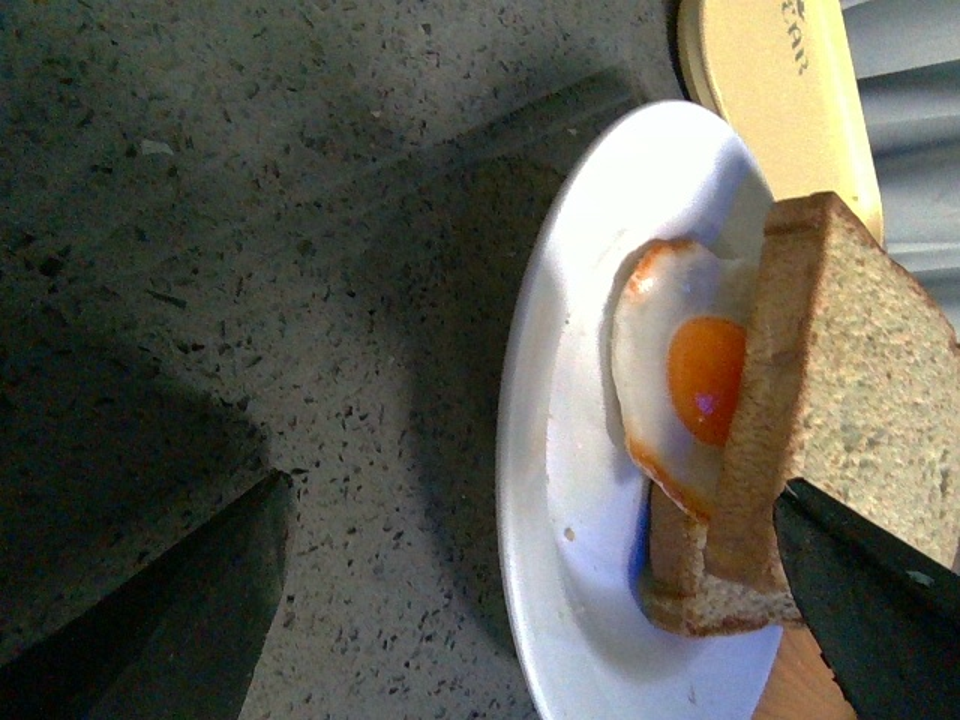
Prompt: For the plate at 570,510, give the up-or-down offset from the gripper's boresight in the wrist image. [m] Answer in a sentence.
Response: Jog 0.053 m down.

Prompt: How far is the plate at 570,510 beyond where the jaws currently end, along the gripper axis in m? Tell me briefly.
Response: Estimated 0.052 m.

Prompt: Does the end effector need a leftward or rightward shift to align with the plate at 570,510? Answer in a sentence.
Response: That's right.

Prompt: Is the gap between the fingertips and the fried egg at 681,377 smaller than 0.22 m?
Response: yes

